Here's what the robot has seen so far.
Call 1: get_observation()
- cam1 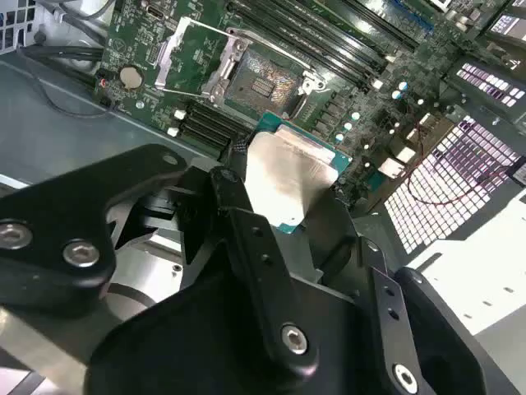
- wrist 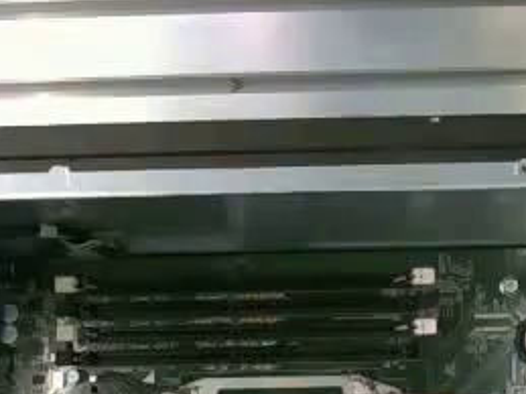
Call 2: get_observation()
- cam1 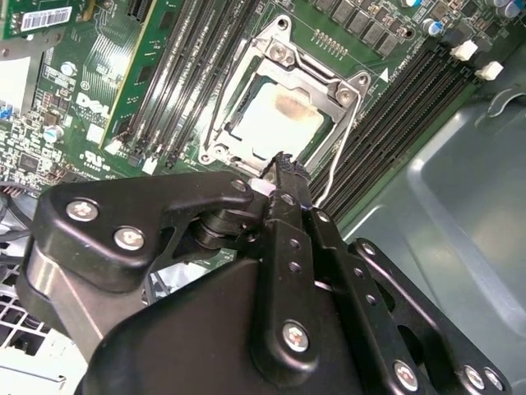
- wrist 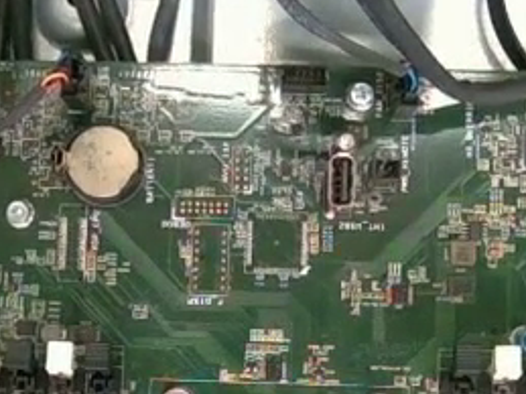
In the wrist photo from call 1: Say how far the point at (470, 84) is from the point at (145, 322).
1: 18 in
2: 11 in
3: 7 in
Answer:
3
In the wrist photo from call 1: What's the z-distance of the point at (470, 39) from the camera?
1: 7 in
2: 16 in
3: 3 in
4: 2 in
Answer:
2
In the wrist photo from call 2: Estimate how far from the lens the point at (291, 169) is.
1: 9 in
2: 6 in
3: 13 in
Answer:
1
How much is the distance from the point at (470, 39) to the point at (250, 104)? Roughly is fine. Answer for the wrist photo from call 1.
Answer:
4 in
